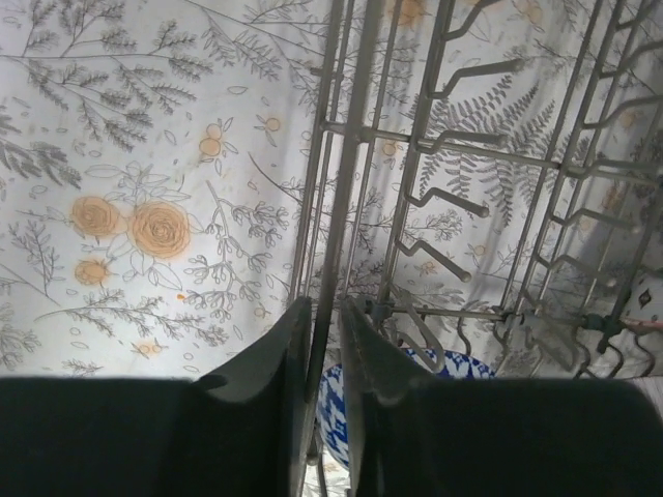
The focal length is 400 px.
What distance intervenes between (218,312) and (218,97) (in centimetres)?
14.6

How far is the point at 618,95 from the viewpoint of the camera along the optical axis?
0.917 ft

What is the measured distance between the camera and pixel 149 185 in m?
0.257

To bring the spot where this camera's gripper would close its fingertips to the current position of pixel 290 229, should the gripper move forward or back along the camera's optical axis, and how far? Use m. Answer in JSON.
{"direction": "forward", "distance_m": 0.130}

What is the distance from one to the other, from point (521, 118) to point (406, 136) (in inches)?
3.27

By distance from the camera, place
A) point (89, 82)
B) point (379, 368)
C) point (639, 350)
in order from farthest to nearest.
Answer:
point (639, 350) → point (89, 82) → point (379, 368)

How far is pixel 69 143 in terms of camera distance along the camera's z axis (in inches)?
9.53

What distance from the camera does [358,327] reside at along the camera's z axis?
11.2 centimetres

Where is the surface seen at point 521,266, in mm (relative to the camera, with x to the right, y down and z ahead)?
(148, 10, 316)

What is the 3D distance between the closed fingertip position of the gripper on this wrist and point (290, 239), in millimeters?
138

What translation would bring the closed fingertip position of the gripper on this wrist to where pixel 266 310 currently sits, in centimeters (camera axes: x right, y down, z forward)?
(-4.6, 2.2, 14.8)

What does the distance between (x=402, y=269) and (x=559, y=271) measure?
0.433ft

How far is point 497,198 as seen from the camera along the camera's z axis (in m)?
0.294

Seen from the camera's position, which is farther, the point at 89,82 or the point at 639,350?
the point at 639,350

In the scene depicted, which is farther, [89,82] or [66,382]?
[89,82]

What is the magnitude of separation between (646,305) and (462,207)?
138mm

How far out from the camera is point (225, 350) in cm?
30.3

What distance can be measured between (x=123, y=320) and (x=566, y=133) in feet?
1.121

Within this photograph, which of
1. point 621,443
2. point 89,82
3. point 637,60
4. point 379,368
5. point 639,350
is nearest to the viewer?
point 621,443

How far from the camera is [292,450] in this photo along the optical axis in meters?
0.103

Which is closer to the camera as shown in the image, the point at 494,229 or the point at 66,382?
the point at 66,382

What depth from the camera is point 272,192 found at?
26.9 centimetres

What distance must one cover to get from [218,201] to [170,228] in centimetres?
3.7

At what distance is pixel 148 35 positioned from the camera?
230mm

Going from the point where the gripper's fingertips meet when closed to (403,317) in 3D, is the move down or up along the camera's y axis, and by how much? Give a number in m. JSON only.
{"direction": "down", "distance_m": 0.030}

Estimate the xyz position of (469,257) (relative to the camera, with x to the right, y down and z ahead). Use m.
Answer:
(0.103, 0.002, 0.307)

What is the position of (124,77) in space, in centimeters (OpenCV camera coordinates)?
(-12.3, -10.5, 23.5)
